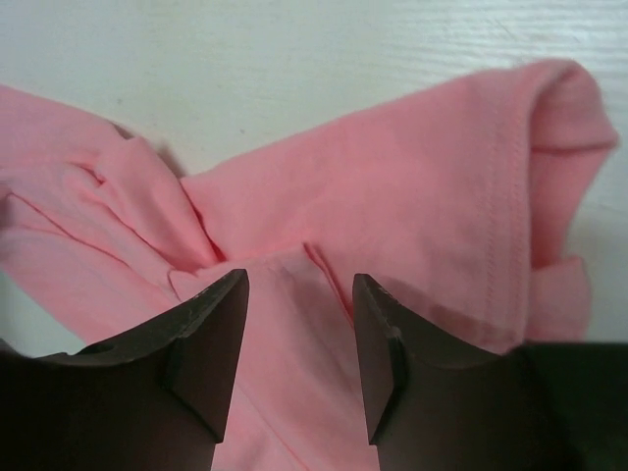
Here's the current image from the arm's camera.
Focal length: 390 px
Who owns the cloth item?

I can't tell from the photo who owns it.

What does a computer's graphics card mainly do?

It mainly processes and produces the images shown on the screen.

What's the depth to the shirt located at (412, 187) in centimeters? Number only.

14.7

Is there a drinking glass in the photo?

No, there is no drinking glass in view.

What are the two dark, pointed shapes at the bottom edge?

The gripper's fingers

